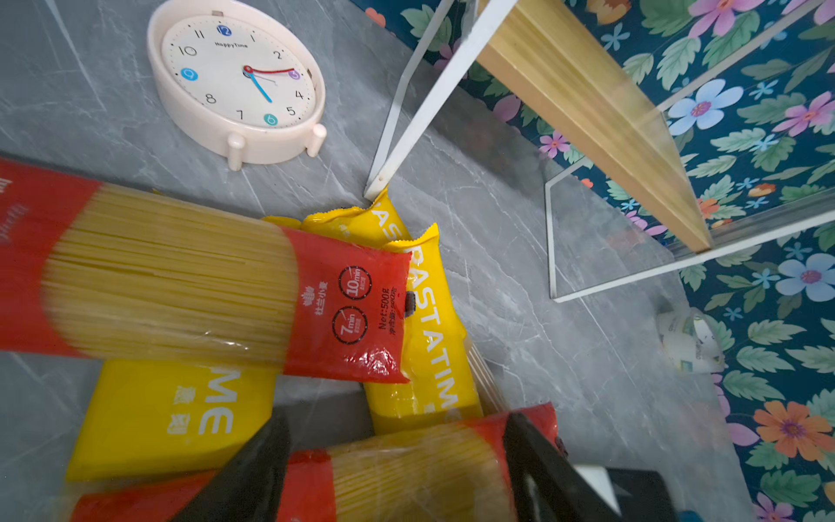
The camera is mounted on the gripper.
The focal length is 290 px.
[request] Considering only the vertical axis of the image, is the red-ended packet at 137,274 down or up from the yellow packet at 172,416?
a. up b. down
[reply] a
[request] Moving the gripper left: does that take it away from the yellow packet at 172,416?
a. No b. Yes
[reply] a
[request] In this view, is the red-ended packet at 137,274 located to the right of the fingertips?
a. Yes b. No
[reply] b
